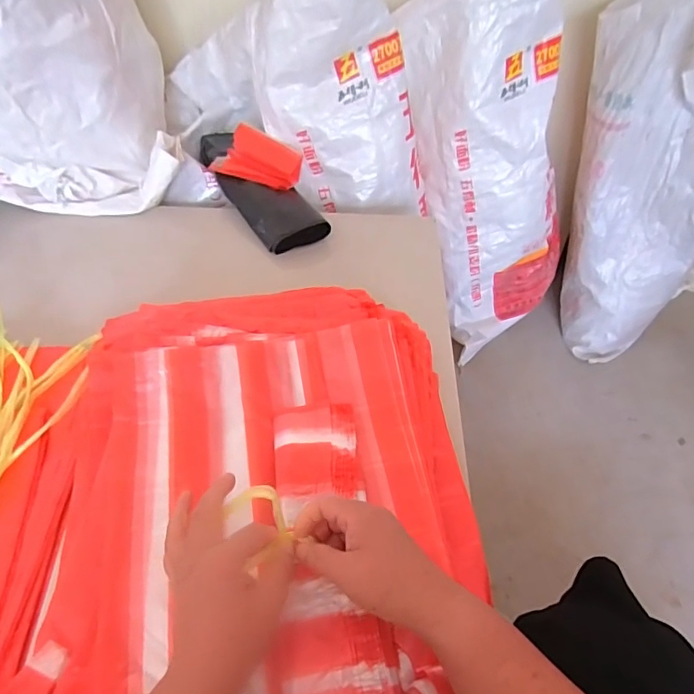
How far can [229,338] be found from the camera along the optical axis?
555mm

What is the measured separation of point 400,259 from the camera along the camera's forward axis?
0.768 meters

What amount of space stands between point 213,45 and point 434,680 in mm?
1006

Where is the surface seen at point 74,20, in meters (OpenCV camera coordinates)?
(-0.369, -0.433, 0.703)

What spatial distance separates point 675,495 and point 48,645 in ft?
3.613

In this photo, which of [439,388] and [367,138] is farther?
[367,138]

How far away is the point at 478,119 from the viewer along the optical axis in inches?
34.77

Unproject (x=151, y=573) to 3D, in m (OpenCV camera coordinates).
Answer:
(-0.179, 0.209, 0.402)

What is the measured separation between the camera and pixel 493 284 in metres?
1.090

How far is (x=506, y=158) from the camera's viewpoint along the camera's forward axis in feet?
3.026

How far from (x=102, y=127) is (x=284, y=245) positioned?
33.6 centimetres

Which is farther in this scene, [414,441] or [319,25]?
[319,25]

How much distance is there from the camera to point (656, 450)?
3.313ft

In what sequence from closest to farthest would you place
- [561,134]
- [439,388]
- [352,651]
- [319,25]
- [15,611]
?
[352,651] < [15,611] < [439,388] < [319,25] < [561,134]

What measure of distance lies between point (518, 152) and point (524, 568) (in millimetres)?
789

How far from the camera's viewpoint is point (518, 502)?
969 millimetres

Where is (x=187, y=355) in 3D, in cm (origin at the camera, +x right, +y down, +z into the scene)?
(-17.9, 1.4, 52.6)

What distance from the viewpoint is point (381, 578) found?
0.321 meters

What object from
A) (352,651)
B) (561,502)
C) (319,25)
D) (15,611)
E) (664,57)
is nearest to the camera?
(352,651)

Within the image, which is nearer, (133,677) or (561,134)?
(133,677)

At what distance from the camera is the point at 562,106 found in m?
1.138

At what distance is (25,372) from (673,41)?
106.5 cm

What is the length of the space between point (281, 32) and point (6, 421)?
0.655 meters
